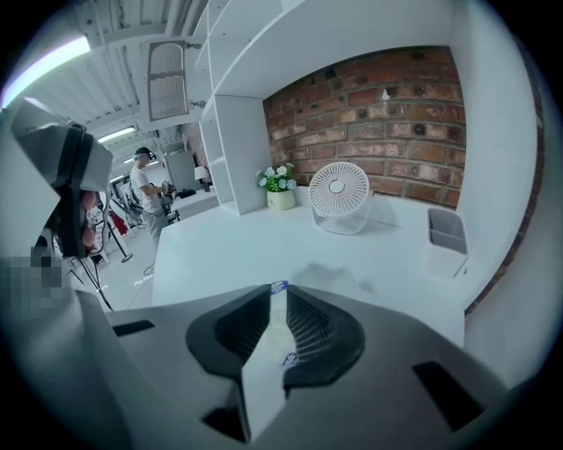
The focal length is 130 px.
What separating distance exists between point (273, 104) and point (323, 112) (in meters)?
0.302

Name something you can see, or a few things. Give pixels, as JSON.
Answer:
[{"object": "pack", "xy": [273, 343]}]

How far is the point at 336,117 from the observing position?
1.265 feet

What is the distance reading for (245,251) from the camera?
34.3cm

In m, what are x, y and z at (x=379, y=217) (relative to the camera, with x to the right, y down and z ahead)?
(0.308, -0.012, 0.352)

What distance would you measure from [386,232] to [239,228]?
0.470m

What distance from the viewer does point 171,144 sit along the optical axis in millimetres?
2401

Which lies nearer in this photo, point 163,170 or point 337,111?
point 337,111

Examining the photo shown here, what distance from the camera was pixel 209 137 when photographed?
2.003ft

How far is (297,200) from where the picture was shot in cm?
58.9

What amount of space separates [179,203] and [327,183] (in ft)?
5.253

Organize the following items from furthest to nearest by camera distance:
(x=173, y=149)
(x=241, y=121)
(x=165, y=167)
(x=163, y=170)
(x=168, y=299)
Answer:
1. (x=173, y=149)
2. (x=163, y=170)
3. (x=165, y=167)
4. (x=241, y=121)
5. (x=168, y=299)

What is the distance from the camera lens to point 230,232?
17.99 inches

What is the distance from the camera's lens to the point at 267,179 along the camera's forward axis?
526mm

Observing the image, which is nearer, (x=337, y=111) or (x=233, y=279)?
(x=233, y=279)

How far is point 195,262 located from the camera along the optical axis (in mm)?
327

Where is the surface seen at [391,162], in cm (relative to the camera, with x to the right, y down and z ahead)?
(35.2, -18.7, 32.5)

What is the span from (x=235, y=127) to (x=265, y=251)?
1.612ft
